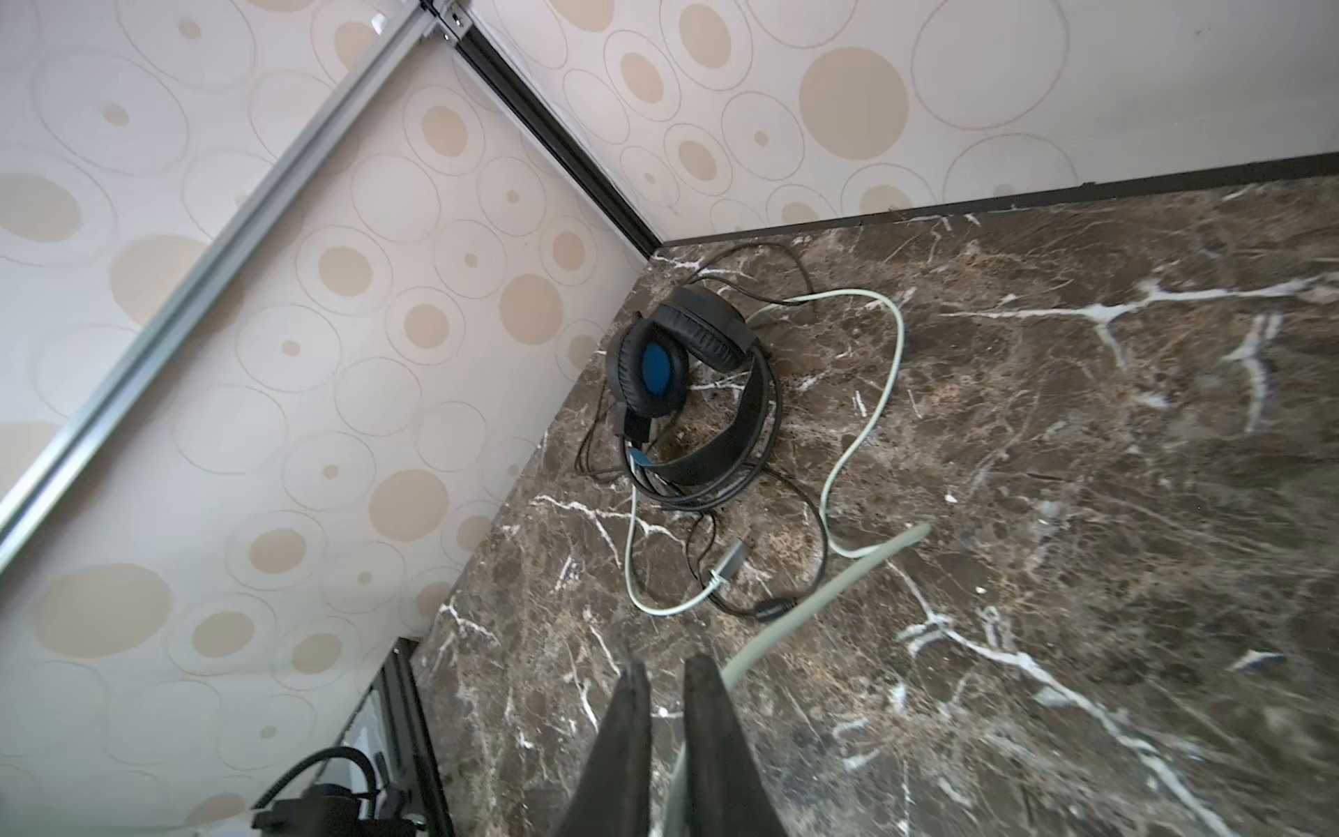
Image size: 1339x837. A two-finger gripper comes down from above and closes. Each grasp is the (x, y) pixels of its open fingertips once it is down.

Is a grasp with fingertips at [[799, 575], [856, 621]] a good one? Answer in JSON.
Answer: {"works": true}

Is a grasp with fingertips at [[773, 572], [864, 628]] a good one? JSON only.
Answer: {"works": true}

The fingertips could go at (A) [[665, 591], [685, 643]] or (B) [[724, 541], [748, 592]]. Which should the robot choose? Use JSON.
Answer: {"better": "B", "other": "off_balance"}

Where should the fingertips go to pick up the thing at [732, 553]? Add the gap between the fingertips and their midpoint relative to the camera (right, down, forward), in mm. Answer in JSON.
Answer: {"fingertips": [[711, 557], [734, 606]], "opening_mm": 49, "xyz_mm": [44, 131, 392]}

